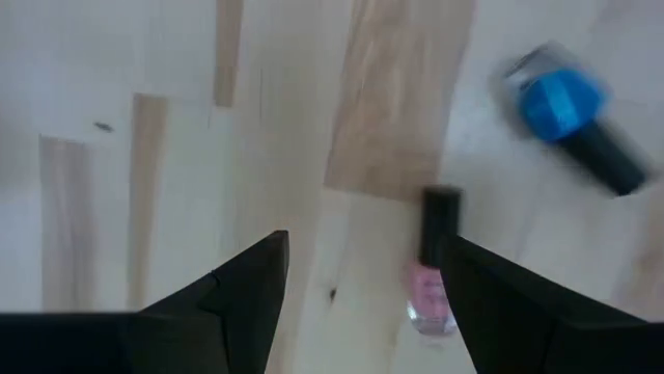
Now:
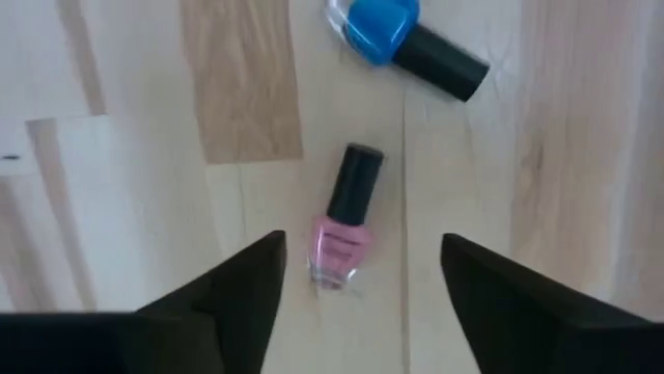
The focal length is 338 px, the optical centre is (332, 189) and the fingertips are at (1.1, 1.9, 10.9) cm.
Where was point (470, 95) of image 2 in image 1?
[625, 193]
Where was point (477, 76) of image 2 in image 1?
[633, 180]
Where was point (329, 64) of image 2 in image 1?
[485, 123]
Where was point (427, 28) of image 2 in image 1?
[603, 127]
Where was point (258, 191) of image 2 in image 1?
[370, 227]
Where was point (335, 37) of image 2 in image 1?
[503, 102]
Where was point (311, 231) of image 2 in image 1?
[410, 277]
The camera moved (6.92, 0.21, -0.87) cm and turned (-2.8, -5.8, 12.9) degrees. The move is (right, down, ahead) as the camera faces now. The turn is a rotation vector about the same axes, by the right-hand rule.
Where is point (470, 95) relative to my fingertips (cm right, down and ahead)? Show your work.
Match in image 1: (625, 193)
Lens distortion: small
Without the rotation = (625, 193) rotated by (2.8, 5.8, -12.9) degrees = (683, 99)
Shift in x = 683 - 470 = 213 px
Pixels from centre = 683 - 332 = 351 px
Depth = (focal length * move right - pixels from centre * move ahead) / shift = (338 * 6.92 - 351 * (-0.87)) / 213 = (2338.96 - (-305.37)) / 213 = 2644.33 / 213 = 12.4 cm
Right of the camera = (x - centre x) * depth / focal length = (470 - 332) * 12.4 / 338 = 5.1 cm
Down from the camera = (y - centre y) * depth / focal length = (95 - 189) * 12.4 / 338 = -3.4 cm
Offset = (right, down, depth) - fingertips = (5.1, -3.4, 12.4) - (1.1, 1.9, 10.9) = (4.0, -5.3, 1.5) cm
Would the fingertips close on that exact spot? no
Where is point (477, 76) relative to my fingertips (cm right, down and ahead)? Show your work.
Match in image 1: (633, 180)
Lens distortion: small
Without the rotation = (633, 180) rotated by (2.8, 5.8, -12.9) degrees = (690, 83)
Shift in x = 690 - 477 = 213 px
Pixels from centre = 690 - 332 = 358 px
Depth = (focal length * move right - pixels from centre * move ahead) / shift = (338 * 6.92 - 358 * (-0.87)) / 213 = (2338.96 - (-311.46)) / 213 = 2650.42 / 213 = 12.4 cm
Right of the camera = (x - centre x) * depth / focal length = (477 - 332) * 12.4 / 338 = 5.3 cm
Down from the camera = (y - centre y) * depth / focal length = (76 - 189) * 12.4 / 338 = -4.1 cm
Offset = (right, down, depth) - fingertips = (5.3, -4.1, 12.4) - (1.1, 1.9, 10.9) = (4.2, -6.0, 1.5) cm
Would the fingertips close on that exact spot? no
